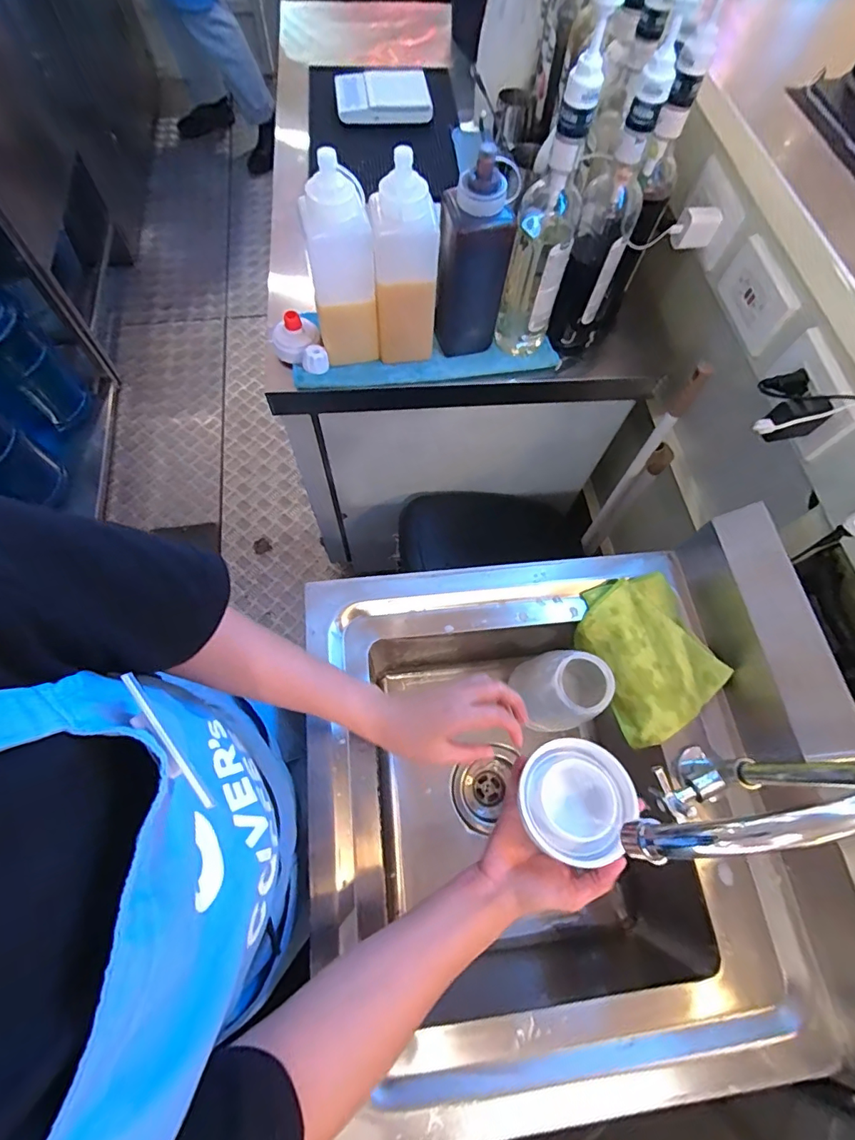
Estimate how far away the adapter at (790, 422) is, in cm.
49.2
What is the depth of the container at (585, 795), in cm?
43.6
